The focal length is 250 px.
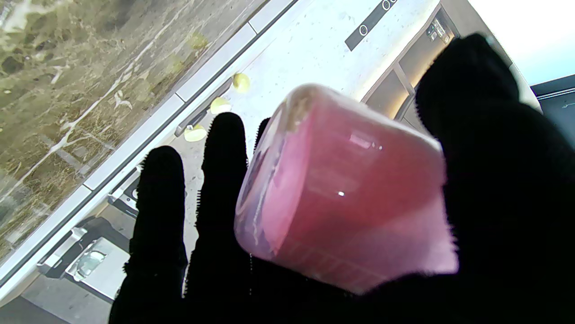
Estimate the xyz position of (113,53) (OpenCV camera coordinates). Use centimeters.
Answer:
(-13.3, -8.6, 19.6)

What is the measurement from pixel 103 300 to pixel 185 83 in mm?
458

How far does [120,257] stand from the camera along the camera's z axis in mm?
491

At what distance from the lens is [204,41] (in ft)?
1.211

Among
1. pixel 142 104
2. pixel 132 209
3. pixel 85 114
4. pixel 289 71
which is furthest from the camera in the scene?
pixel 289 71

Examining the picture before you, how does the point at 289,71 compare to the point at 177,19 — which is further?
the point at 289,71

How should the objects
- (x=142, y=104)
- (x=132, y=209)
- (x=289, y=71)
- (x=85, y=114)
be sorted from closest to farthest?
(x=85, y=114) < (x=142, y=104) < (x=132, y=209) < (x=289, y=71)

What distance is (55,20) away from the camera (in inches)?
5.05

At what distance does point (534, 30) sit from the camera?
1.014 m

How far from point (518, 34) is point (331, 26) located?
99.2 cm

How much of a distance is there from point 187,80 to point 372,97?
51.3 centimetres

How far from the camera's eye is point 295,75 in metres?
0.615

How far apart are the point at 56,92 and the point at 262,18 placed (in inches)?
19.29

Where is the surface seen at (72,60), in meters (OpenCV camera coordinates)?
(-0.139, -0.067, 0.163)

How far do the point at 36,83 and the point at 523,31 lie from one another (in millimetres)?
1561

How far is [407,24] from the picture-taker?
759 millimetres

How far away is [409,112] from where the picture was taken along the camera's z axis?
2.540 feet

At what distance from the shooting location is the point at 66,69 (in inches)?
6.48

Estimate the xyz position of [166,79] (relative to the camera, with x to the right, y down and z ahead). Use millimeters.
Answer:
(-164, -118, 356)

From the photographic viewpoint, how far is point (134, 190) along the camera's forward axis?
0.511 metres

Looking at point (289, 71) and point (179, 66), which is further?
point (289, 71)

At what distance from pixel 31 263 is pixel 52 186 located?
25.0 cm

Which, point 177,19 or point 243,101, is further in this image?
point 243,101
